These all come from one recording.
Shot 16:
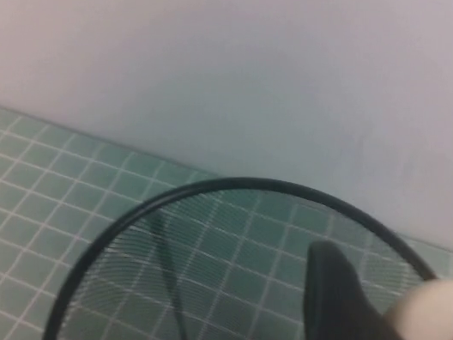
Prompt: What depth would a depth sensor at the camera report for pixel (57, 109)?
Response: ~720 mm

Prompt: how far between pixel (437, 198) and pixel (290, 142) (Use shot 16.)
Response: ~170 mm

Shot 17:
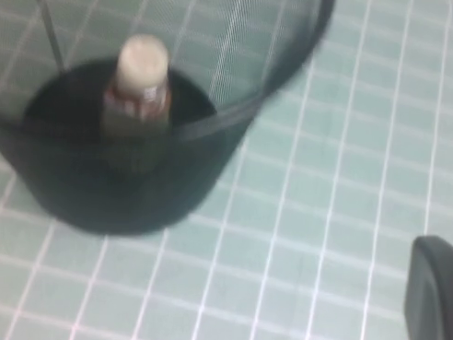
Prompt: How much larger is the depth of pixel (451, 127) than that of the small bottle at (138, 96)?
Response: ~173 mm

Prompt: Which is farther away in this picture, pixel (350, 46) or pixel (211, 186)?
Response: pixel (350, 46)

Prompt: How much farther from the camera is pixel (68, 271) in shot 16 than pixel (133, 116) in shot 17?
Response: 183 mm

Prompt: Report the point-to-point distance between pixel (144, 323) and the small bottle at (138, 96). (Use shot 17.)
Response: ~194 mm

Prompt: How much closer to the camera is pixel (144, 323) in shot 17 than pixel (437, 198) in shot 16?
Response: 92 mm

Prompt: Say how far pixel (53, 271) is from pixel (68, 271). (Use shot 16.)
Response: ~18 mm

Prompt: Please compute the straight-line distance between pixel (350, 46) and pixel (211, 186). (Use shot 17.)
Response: ~252 mm

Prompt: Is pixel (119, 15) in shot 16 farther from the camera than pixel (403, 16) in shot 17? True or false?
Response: false

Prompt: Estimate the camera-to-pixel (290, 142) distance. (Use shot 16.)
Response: ~587 mm

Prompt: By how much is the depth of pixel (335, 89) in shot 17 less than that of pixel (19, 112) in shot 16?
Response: 176 mm

